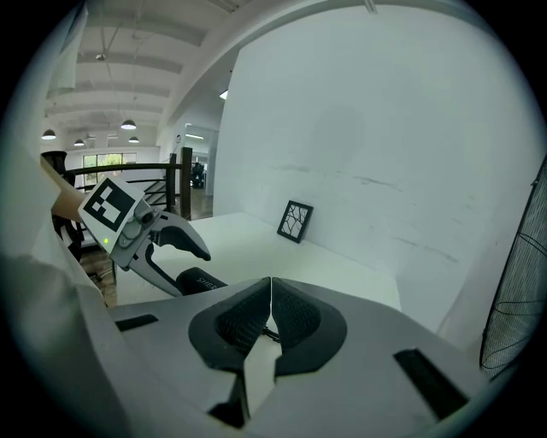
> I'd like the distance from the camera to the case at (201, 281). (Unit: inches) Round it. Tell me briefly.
The estimated depth of the case at (201, 281) from the camera is 7 in.
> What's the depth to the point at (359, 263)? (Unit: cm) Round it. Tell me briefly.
From the lens, the point at (359, 263) is about 40 cm away.
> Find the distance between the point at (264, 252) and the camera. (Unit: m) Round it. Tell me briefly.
The point at (264, 252) appears at a camera distance of 0.41 m.
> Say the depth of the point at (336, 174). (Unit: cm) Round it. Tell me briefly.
The point at (336, 174) has a depth from the camera of 42 cm.
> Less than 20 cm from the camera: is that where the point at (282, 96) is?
No
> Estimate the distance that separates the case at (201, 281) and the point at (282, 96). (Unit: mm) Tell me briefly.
distance from the case at (201, 281) to the point at (282, 96) is roughly 773 mm
